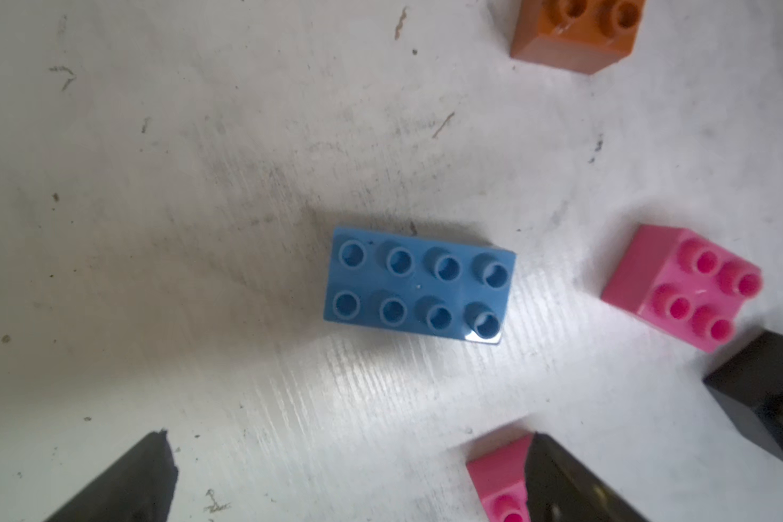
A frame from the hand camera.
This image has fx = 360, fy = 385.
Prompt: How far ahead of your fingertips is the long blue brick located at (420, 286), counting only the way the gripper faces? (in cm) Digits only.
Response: 4.3

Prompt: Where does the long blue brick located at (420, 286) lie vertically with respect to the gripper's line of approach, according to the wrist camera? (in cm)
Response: up 2.2

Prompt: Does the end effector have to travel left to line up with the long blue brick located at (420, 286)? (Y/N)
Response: N

